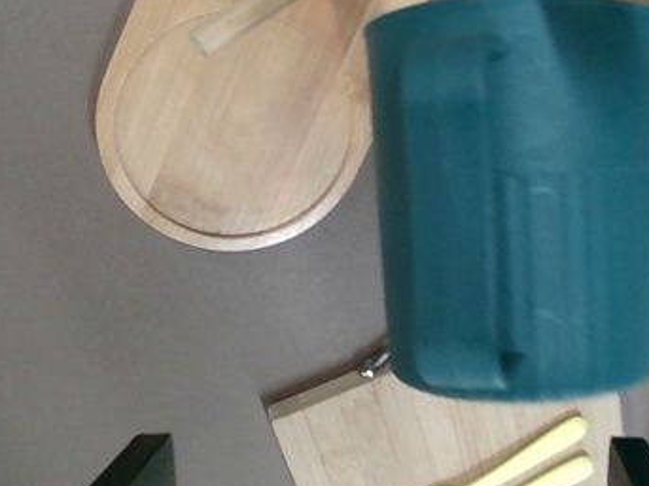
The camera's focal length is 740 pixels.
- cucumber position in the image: Cucumber not visible.
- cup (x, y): (x=517, y=197)
